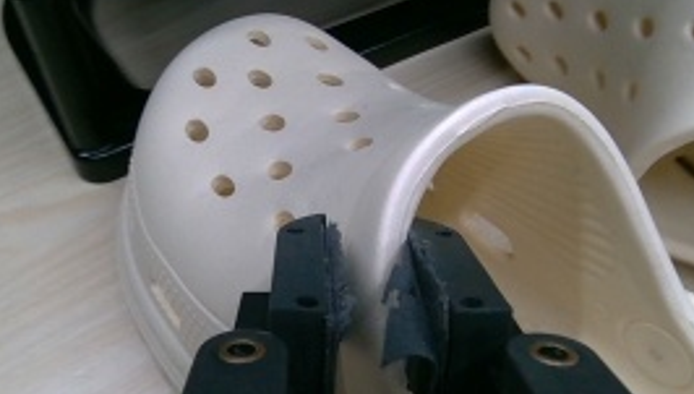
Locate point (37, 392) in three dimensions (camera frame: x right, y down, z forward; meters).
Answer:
(-0.097, 0.061, 0.168)

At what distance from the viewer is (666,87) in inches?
7.81

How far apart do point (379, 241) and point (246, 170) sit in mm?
71

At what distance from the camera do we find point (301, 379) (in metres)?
0.076

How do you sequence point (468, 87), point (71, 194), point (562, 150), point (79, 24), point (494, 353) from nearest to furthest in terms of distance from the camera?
point (494, 353)
point (562, 150)
point (79, 24)
point (71, 194)
point (468, 87)

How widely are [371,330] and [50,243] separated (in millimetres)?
165

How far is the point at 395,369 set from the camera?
8.5 centimetres

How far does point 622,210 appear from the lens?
135 mm

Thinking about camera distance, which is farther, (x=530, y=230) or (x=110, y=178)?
(x=110, y=178)

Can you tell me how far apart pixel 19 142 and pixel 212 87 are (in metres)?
0.125

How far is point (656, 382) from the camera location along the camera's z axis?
0.145 m

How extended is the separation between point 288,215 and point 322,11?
0.216 metres

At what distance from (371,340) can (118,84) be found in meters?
0.207

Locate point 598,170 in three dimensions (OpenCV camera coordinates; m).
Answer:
(0.058, -0.006, 0.134)

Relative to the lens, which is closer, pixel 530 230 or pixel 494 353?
pixel 494 353

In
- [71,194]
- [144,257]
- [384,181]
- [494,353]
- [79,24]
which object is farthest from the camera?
[71,194]

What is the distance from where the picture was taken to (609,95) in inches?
8.71

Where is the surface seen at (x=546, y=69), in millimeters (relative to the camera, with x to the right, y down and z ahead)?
(85, -54, 251)

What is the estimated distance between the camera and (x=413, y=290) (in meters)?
0.090

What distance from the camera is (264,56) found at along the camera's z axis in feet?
0.610

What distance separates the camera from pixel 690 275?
0.726 feet

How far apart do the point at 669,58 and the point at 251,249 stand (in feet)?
0.513

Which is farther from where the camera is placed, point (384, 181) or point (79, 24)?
point (79, 24)
